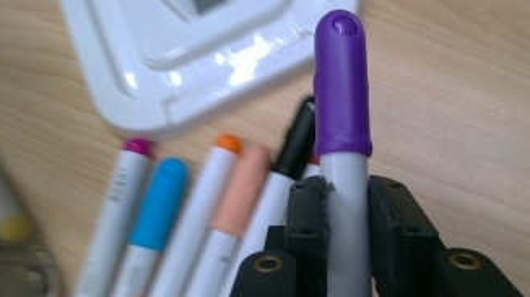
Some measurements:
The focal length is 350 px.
Prompt: Suppose I flip the picture like a mirror. Where does the purple-capped marker at (340,80) land relative to the thicker blue-capped marker at (161,203): left or right?
Response: left

Prompt: A robot must accept the correct claim about distance to the camera. Which does it accept: the purple-capped marker at (340,80) is nearer or the thicker blue-capped marker at (161,203) is nearer?
Response: the purple-capped marker is nearer

Prompt: If the wrist rolled 180 degrees so the camera is upside down, would the purple-capped marker at (340,80) show up to the right or left of the thicker blue-capped marker at (161,203)?
Response: left

Prompt: Considering only the thicker blue-capped marker at (161,203) and the purple-capped marker at (340,80), is the purple-capped marker at (340,80) in the background or the foreground?
Response: the foreground

